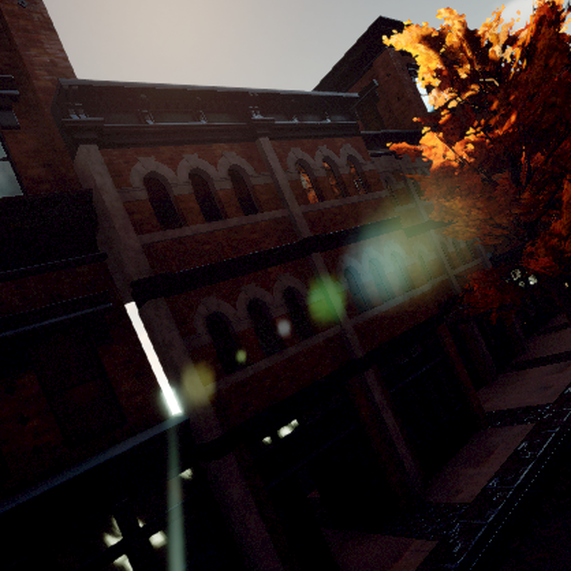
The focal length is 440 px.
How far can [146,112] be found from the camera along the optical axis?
8.53 m

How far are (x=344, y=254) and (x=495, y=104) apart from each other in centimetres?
504

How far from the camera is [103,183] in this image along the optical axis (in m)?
7.35

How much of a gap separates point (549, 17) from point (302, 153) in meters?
5.66

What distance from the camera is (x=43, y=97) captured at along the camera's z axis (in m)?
7.94

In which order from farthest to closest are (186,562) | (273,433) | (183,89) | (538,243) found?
(538,243) > (183,89) > (273,433) > (186,562)

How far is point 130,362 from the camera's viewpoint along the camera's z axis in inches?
288

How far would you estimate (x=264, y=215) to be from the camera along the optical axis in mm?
9455

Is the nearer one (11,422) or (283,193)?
(11,422)

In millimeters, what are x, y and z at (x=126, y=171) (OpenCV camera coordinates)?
(-2830, -1965, 7900)

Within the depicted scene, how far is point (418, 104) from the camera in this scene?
2047 centimetres

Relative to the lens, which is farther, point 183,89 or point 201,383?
point 183,89

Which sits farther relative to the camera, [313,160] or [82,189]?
[313,160]

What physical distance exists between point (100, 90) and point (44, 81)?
1.17m

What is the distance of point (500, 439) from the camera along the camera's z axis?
10753 mm

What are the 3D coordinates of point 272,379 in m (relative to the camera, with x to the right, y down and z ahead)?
(-0.26, 1.80, 8.13)

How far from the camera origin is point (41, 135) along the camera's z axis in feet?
26.0

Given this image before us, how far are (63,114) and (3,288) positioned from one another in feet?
10.1

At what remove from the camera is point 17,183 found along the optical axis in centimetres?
744

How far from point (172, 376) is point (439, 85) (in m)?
10.4

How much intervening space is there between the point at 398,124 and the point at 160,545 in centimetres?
1965

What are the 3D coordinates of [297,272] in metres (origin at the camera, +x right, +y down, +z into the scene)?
(0.22, -0.23, 9.55)

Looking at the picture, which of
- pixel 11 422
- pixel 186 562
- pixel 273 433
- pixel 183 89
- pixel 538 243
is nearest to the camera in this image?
pixel 11 422
